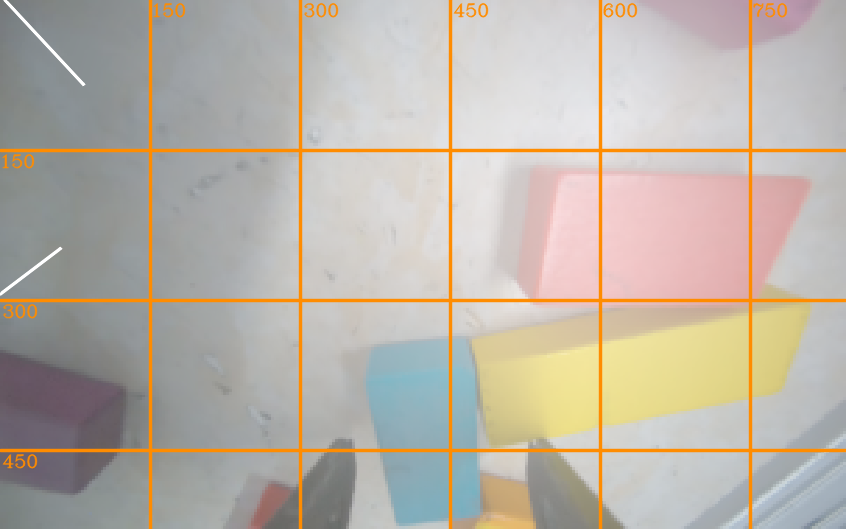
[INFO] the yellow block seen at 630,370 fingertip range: 62 millimetres
